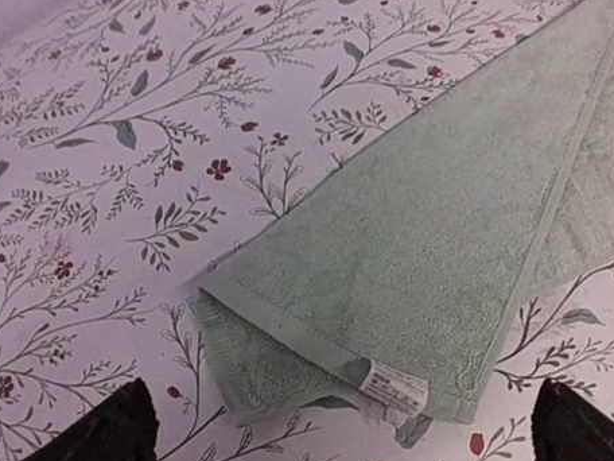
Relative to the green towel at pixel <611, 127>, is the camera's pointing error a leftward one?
yes
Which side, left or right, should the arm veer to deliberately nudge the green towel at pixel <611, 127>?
right
